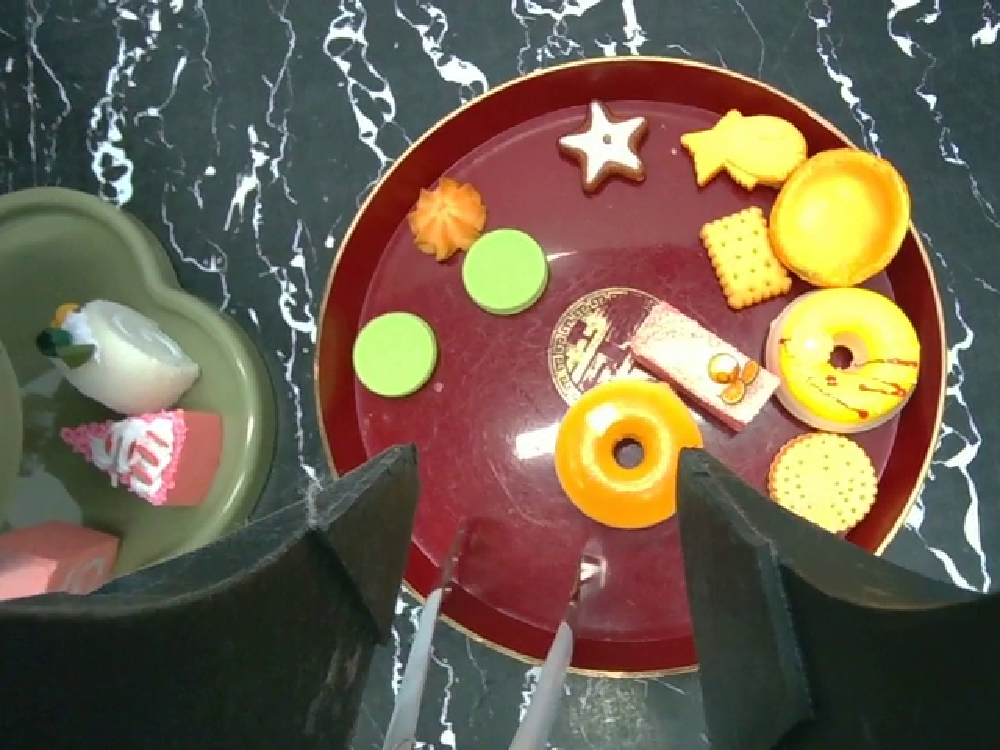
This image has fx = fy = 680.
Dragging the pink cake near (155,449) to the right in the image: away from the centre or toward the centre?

toward the centre

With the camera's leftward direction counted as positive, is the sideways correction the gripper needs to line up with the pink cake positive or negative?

positive

